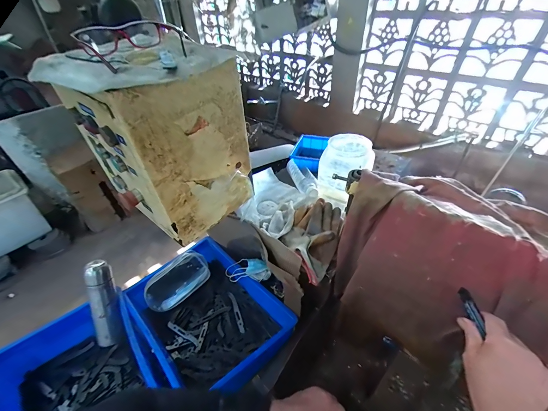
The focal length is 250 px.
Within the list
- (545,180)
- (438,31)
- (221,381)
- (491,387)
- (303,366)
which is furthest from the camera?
(438,31)

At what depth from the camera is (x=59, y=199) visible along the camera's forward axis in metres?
1.872

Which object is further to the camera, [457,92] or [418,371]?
[457,92]

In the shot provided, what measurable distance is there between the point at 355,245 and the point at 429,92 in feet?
6.610

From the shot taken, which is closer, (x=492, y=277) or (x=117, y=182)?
(x=492, y=277)

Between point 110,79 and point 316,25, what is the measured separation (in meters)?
2.315

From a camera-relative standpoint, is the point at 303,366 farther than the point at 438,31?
No

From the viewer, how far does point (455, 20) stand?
1.673 m

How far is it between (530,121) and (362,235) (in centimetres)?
191.1

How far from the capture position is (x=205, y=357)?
666mm

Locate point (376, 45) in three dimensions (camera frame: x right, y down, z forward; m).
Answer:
(0.820, -1.284, 2.028)

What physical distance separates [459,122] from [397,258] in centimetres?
201.6

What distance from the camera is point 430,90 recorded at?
1.948m

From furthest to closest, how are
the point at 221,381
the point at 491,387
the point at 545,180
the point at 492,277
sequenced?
the point at 545,180, the point at 221,381, the point at 492,277, the point at 491,387

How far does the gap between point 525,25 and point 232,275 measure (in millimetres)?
2158

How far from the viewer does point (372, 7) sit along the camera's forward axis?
1900 mm

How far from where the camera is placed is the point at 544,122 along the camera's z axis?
5.240 ft

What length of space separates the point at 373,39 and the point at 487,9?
0.708m

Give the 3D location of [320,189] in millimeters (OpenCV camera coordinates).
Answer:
(139, -49, 762)

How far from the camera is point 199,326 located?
0.729 metres

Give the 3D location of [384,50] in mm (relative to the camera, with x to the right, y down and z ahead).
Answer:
(884, -1242, 2019)

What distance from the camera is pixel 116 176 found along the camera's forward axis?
51.1cm

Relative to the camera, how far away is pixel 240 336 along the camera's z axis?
704 millimetres
